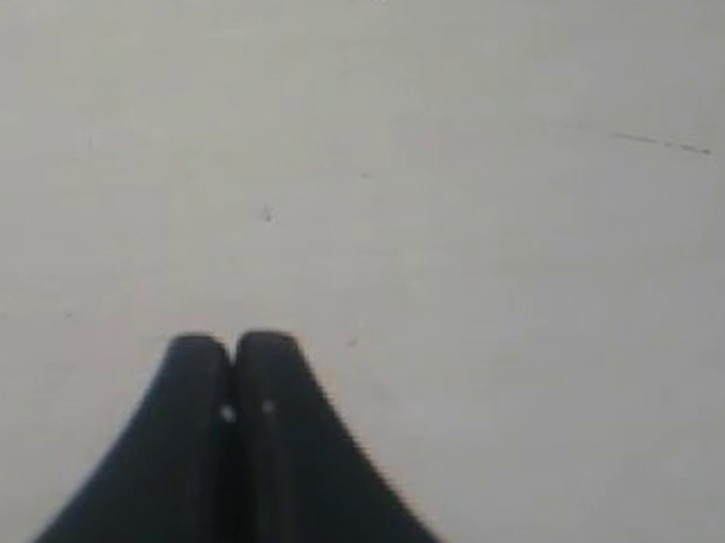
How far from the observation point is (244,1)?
51.5cm

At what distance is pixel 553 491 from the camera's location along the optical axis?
0.327 metres

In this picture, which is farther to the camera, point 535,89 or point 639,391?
point 535,89

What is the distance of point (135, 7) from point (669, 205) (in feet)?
0.838

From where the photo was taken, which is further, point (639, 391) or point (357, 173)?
point (357, 173)

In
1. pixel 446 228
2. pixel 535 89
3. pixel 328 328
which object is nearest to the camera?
pixel 328 328

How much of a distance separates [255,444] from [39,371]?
0.899ft

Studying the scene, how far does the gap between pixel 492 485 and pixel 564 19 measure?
252mm

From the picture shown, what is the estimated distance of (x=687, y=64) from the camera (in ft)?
1.569

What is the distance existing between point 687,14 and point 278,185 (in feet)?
0.700

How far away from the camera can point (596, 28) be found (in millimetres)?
500

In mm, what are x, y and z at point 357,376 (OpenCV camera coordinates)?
(-2, 32, 354)

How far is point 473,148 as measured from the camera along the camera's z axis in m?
0.436

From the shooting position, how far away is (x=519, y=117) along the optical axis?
0.451 meters

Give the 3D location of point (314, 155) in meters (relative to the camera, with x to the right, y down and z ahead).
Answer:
(-0.018, -0.044, 0.431)

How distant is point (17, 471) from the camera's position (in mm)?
325

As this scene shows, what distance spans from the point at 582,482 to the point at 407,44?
228 millimetres

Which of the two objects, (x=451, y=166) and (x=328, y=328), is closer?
(x=328, y=328)

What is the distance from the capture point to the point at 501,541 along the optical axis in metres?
0.315

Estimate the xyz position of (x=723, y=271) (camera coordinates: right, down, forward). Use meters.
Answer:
(0.118, -0.001, 0.391)

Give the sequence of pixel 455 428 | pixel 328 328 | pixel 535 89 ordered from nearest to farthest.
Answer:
pixel 455 428 → pixel 328 328 → pixel 535 89

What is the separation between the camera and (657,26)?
0.500 meters
